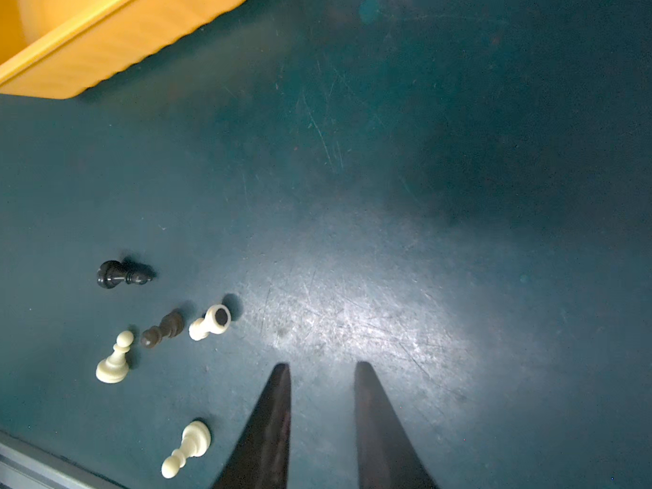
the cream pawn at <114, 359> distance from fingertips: 225 mm.
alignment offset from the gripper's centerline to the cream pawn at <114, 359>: 155 mm to the left, 123 mm down.
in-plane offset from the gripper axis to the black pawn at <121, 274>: 146 mm to the left, 64 mm down.
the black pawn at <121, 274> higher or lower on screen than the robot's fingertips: Higher.
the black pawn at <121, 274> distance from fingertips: 205 mm.
